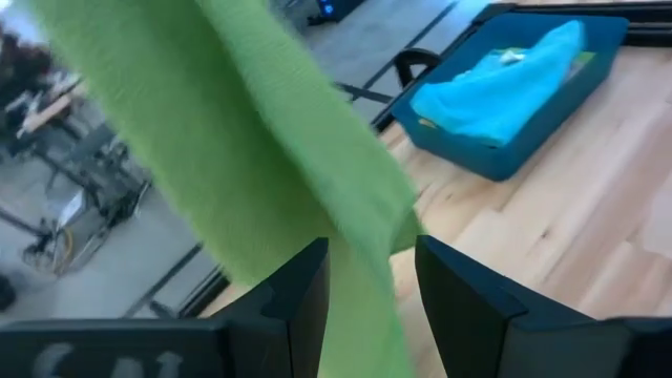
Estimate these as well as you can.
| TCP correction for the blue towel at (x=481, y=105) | right by 16.0 centimetres and up by 1.5 centimetres |
